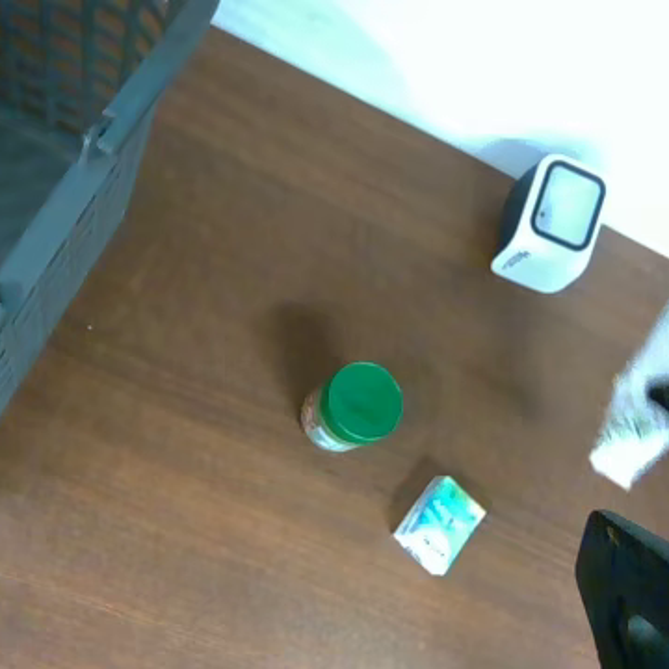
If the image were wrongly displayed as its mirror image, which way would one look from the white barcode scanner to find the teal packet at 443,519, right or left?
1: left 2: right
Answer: 2
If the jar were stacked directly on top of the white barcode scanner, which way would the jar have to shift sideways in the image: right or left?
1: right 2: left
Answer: 1
